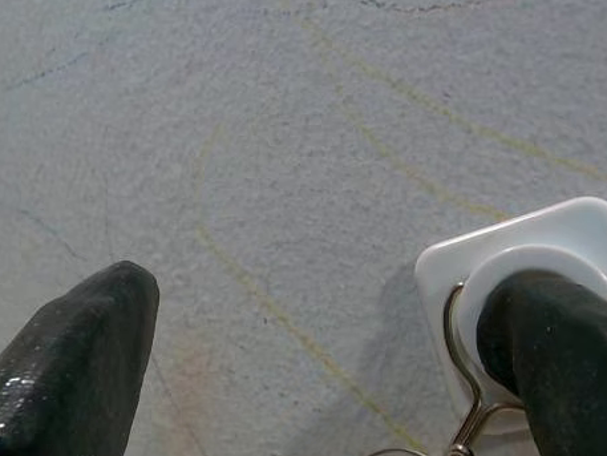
Input: Could you check if the spot at (146, 118) is closer to the camera than 21 cm? (Y/N)
Output: Y
Input: How far is the spot at (446, 277) from where the picture was taken in centimetres?
Output: 11.2 cm
Input: how far apart the spot at (126, 61) and the spot at (146, 118)
Measure in centimetres.
Output: 2.1 cm
Input: Of the two, the spot at (381, 302) and the spot at (539, 306), which is closest to the camera?
Output: The spot at (539, 306)
Input: I need to know: is the spot at (454, 334) nearer the camera than the spot at (126, 61) is? (Y/N)
Output: Y
Input: distance camera the spot at (73, 35)
Measure in centimetres.
Output: 17.7 cm
Input: Any idea how far the spot at (454, 334) is from the spot at (539, 306) in centimetres?
Output: 2.4 cm
